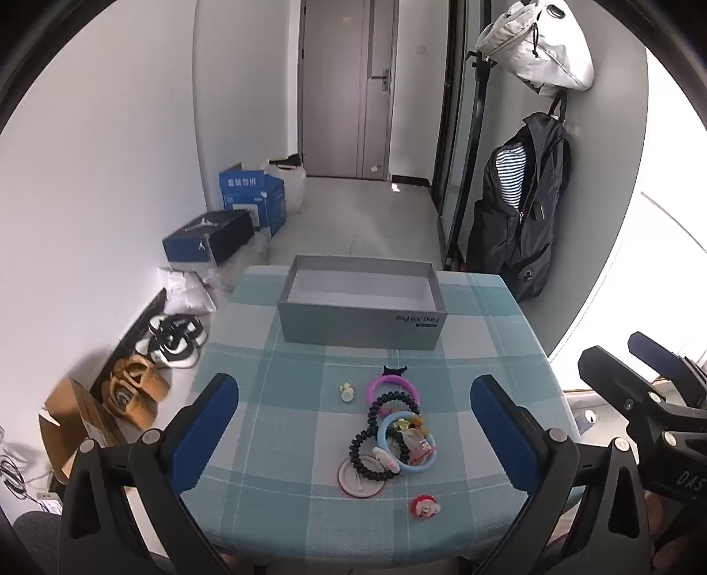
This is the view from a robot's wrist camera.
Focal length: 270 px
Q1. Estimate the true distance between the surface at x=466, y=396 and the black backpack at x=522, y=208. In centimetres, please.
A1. 42.5cm

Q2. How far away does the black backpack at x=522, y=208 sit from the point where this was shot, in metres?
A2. Somewhere near 0.466m.

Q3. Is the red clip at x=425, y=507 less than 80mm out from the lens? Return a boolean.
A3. False

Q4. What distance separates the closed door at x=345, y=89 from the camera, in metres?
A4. Depth: 1.851m.

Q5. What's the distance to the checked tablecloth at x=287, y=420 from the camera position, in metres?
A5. Estimated at 0.242m.

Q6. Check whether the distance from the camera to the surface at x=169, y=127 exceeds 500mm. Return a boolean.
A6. True

